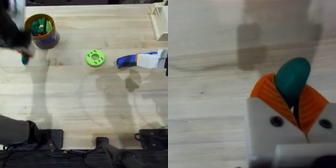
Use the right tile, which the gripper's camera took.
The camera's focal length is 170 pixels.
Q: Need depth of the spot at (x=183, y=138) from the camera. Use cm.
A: About 32.9 cm
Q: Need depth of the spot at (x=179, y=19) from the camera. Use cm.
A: About 21.8 cm
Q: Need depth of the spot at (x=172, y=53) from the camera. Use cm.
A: About 24.3 cm
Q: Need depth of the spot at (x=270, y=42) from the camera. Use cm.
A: About 24.0 cm
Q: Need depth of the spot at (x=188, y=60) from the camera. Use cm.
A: About 24.9 cm
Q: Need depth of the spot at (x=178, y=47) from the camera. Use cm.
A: About 23.9 cm
